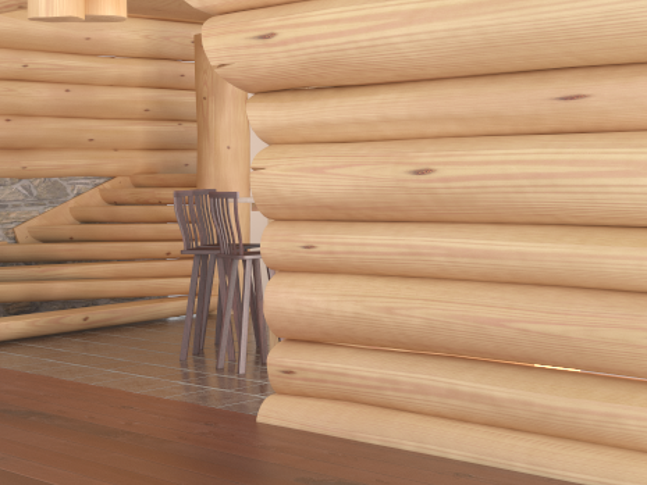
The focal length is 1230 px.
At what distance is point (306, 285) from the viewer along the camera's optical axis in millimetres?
7128

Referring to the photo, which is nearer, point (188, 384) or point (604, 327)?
point (604, 327)

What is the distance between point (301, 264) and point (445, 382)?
1223mm

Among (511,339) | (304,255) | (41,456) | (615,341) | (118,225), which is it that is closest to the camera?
(615,341)

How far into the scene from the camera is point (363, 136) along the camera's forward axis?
692 cm

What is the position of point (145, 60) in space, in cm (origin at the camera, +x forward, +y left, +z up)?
(1371, 199, 203)

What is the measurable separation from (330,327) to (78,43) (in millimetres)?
7014

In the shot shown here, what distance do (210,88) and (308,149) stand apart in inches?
228

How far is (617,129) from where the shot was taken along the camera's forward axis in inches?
229

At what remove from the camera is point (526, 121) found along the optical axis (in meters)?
6.12

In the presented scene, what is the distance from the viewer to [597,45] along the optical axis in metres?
5.69

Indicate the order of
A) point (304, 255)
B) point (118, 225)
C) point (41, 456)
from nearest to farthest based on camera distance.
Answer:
point (41, 456), point (304, 255), point (118, 225)

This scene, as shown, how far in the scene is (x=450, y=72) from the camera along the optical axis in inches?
252

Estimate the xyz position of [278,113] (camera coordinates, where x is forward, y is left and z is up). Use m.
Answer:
(7.32, 0.26, 0.77)

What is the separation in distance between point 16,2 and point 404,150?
414cm

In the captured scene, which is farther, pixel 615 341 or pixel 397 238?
pixel 397 238

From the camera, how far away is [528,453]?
6012 millimetres

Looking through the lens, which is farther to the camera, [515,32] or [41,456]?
[41,456]

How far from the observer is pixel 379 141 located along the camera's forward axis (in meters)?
6.90

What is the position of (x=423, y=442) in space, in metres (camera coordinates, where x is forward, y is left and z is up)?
(6.45, -0.52, -1.03)

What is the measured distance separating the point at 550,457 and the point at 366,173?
5.94ft

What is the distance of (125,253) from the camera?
12.6 metres

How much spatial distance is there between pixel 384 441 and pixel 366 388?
1.09 feet
